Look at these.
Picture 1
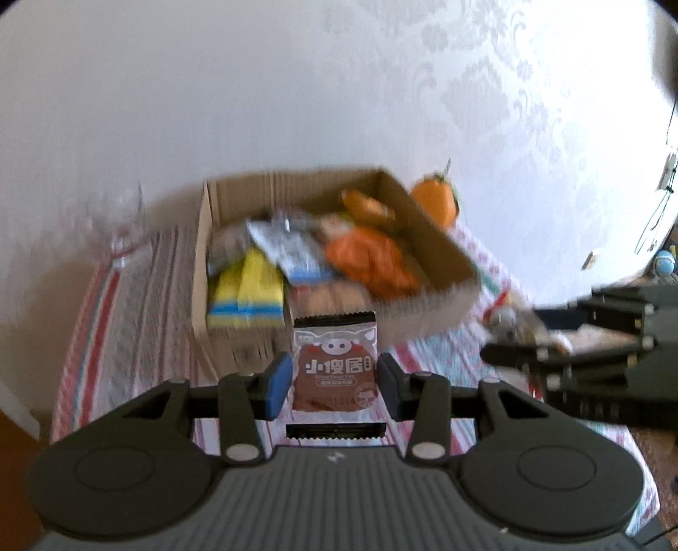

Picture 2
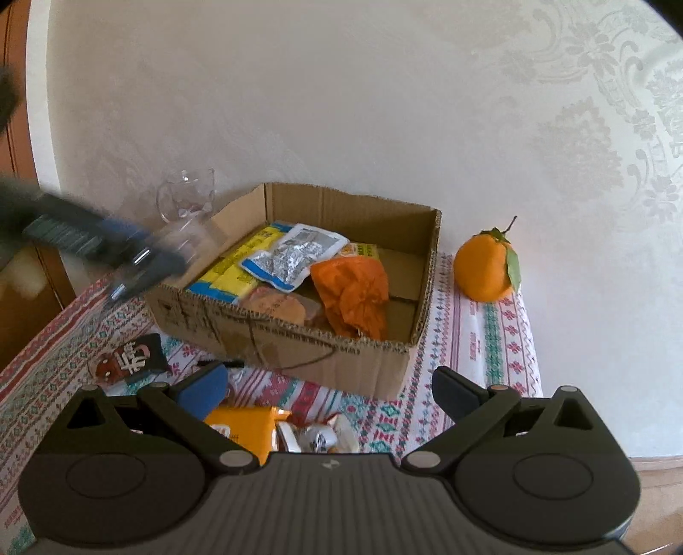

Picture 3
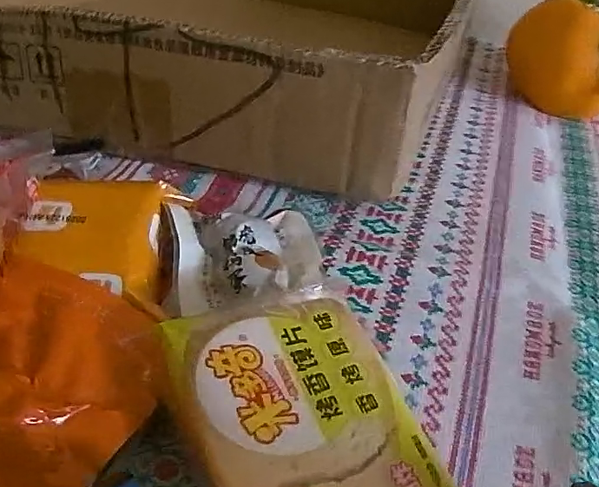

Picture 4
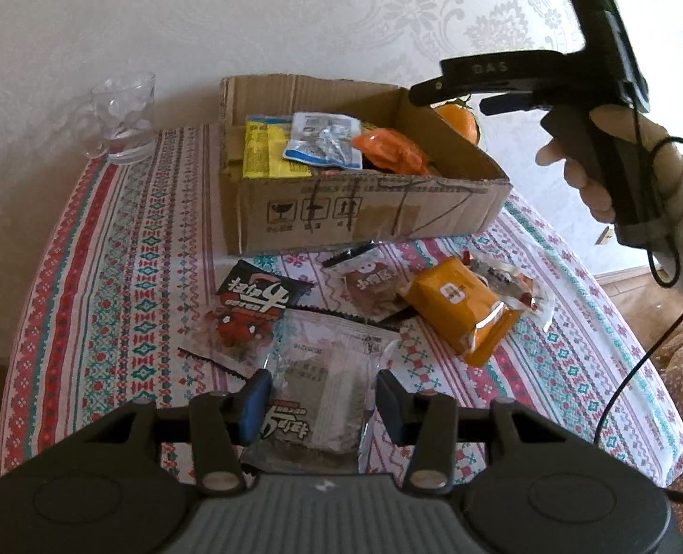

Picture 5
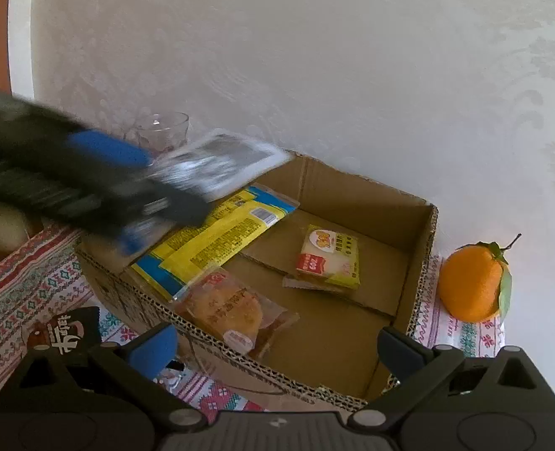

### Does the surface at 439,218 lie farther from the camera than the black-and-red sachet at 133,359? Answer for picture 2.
yep

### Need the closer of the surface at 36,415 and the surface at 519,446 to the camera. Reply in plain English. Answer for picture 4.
From the camera's viewpoint, the closer of the surface at 36,415 and the surface at 519,446 is the surface at 519,446.

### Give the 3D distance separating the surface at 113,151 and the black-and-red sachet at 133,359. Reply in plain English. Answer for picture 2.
The real-world distance between the surface at 113,151 and the black-and-red sachet at 133,359 is approximately 540 millimeters.

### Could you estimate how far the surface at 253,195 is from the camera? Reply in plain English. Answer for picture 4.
The surface at 253,195 is at a depth of 223 millimeters.

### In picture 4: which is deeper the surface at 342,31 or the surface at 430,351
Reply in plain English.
Between the surface at 342,31 and the surface at 430,351, the one lying at greater depth is the surface at 342,31.

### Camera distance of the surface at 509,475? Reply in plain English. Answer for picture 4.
Along the camera's viewing axis, the surface at 509,475 is 56 millimeters out.

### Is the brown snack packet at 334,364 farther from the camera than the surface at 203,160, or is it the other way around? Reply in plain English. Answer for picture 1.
Between the surface at 203,160 and the brown snack packet at 334,364, the one that lies farther from the camera is the surface at 203,160.

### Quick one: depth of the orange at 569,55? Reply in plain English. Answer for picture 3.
The orange at 569,55 has a depth from the camera of 364 millimeters.

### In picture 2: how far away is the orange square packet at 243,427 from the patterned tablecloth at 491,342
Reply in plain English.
The distance of the patterned tablecloth at 491,342 from the orange square packet at 243,427 is about 257 millimeters.

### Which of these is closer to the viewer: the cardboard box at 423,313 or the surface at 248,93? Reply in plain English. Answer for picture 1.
Of the cardboard box at 423,313 and the surface at 248,93, the shallower in depth is the cardboard box at 423,313.

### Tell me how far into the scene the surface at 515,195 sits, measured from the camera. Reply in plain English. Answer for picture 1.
The distance from the camera to the surface at 515,195 comes out to 587 millimeters.

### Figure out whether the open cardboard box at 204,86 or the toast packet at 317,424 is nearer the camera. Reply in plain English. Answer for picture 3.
The nearer to the camera, of the toast packet at 317,424 and the open cardboard box at 204,86, is the toast packet.

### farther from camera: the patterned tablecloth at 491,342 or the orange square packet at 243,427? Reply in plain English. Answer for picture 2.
Between the patterned tablecloth at 491,342 and the orange square packet at 243,427, the more distant from the lens is the patterned tablecloth.

